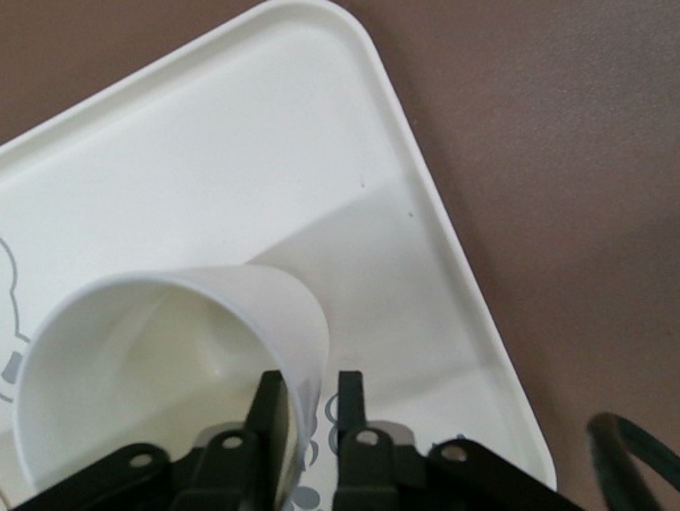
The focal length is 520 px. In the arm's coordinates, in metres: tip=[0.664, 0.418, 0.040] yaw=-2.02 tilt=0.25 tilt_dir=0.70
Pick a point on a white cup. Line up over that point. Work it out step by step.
White cup: at (150, 356)
Going straight down, the gripper lands at: (311, 397)
Gap right in the picture ≈ -0.062 m
Gap up in the picture ≈ 0.008 m
Picture right, in the arm's axes = (cos(yaw), sin(yaw)) = (cos(-2.02), sin(-2.02)) = (-0.434, -0.901)
Picture up, in the arm's axes = (-sin(yaw), cos(yaw)) = (0.901, -0.434)
Move = gap right * picture right + gap up * picture up = -0.062 * (-0.434, -0.901) + 0.008 * (0.901, -0.434) = (0.034, 0.052) m
Goal = tip + move = (0.664, 0.418) + (0.034, 0.052) = (0.698, 0.470) m
Length of the move = sqrt(0.034^2 + 0.052^2) = 0.062 m
Lined up already (within 0.02 m)? 0.062 >= 0.02, so no
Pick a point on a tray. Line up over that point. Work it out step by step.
Tray: at (263, 146)
Going straight down, the gripper lands at: (311, 397)
Gap right in the picture ≈ -0.029 m
Gap up in the picture ≈ 0.086 m
Picture right, in the arm's axes = (cos(yaw), sin(yaw)) = (cos(-2.02), sin(-2.02)) = (-0.434, -0.901)
Picture up, in the arm's axes = (-sin(yaw), cos(yaw)) = (0.901, -0.434)
Move = gap right * picture right + gap up * picture up = -0.029 * (-0.434, -0.901) + 0.086 * (0.901, -0.434) = (0.090, -0.011) m
Goal = tip + move = (0.664, 0.418) + (0.090, -0.011) = (0.754, 0.407) m
Length of the move = sqrt(0.090^2 + (-0.011)^2) = 0.091 m
Lined up already (within 0.02 m)? 0.091 >= 0.02, so no
